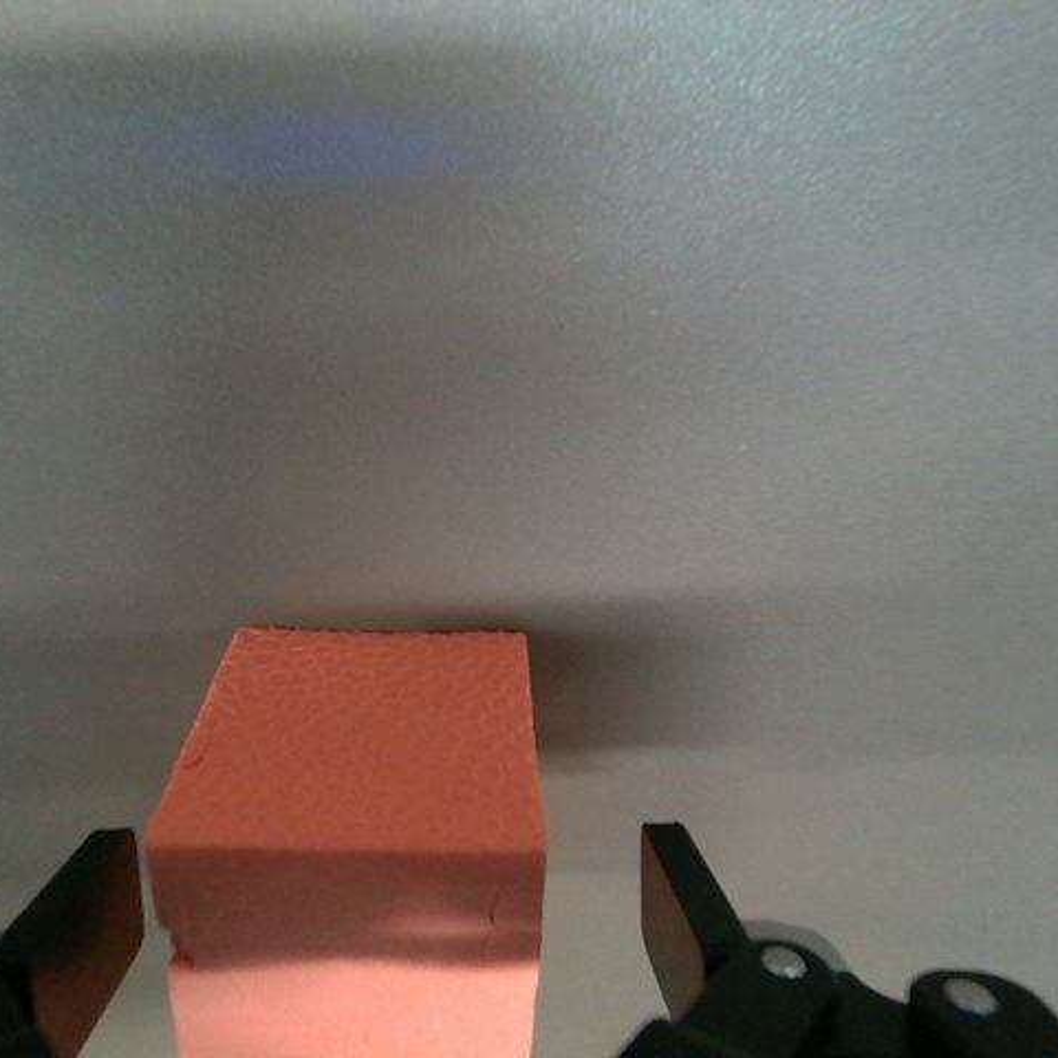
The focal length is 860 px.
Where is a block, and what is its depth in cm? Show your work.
Location: (347, 838)
Edge pixels: (146, 843), (543, 843)
Apparent span = 543 - 146 = 397 px
True span ~ 5.7 cm
Depth = focal length * true span / apparent span = 860 * 5.7 / 397 = 12.3 cm
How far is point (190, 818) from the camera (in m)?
0.125
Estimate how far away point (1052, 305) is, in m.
0.142
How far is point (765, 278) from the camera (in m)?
0.141
